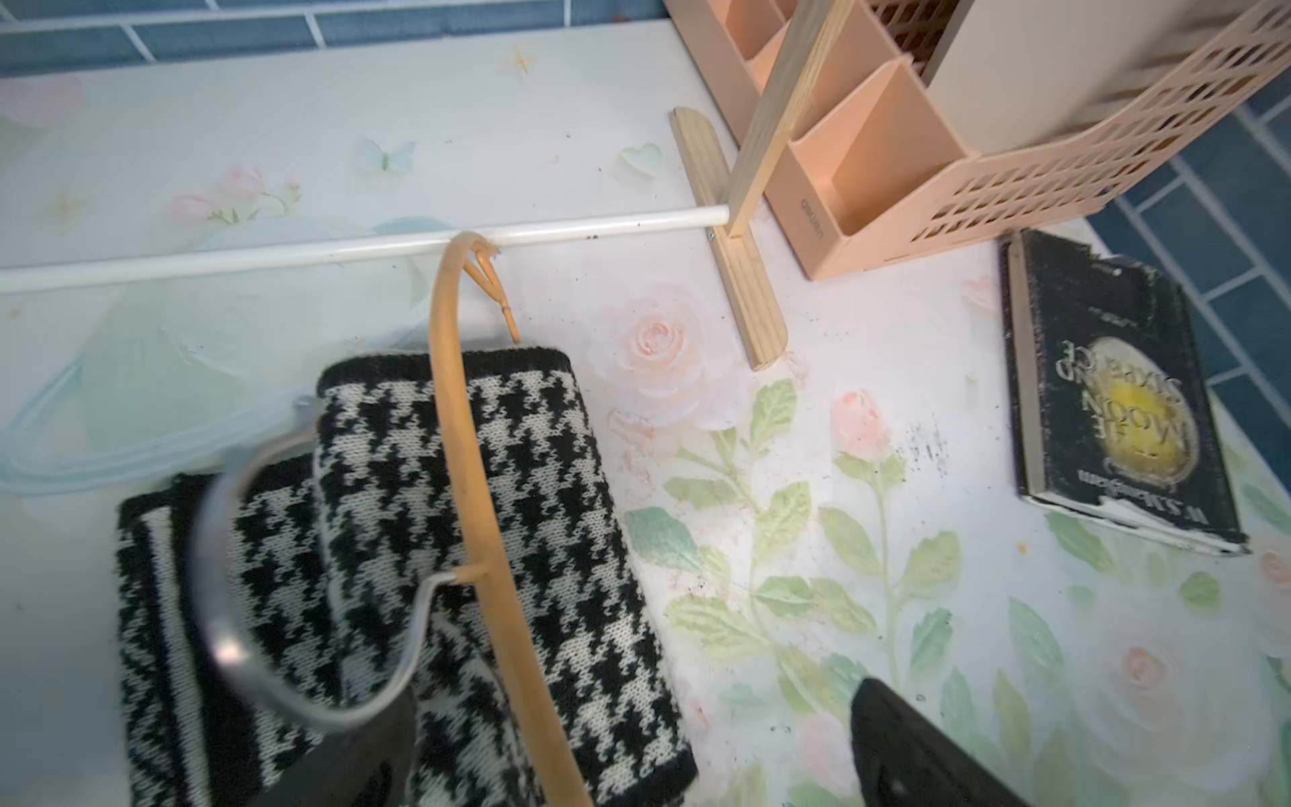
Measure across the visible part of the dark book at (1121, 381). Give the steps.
True size ~ 21.2 cm
Endpoints: (1111, 257), (1134, 531)
Apparent size = sqrt((1134 - 1111)**2 + (531 - 257)**2) = 275 px
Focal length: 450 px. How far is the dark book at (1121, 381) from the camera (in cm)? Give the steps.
Distance from the camera = focal length * true size / apparent size = 450 * 21.2 / 275 = 34.7 cm
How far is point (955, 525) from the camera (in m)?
0.302
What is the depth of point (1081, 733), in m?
0.272
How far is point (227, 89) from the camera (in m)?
0.339
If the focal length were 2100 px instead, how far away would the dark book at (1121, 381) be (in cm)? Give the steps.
Distance from the camera = focal length * true size / apparent size = 2100 * 21.2 / 275 = 161.9 cm
